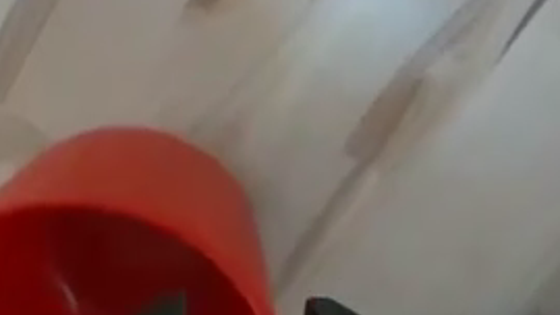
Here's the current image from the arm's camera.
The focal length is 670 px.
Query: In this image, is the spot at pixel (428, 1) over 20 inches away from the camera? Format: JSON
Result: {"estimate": false}
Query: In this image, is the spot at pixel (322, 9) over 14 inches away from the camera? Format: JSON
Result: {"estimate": false}
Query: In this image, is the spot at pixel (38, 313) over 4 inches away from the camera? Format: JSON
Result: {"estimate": true}
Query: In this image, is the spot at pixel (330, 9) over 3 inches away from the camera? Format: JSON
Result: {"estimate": true}
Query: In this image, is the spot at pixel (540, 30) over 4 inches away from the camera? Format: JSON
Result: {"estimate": true}
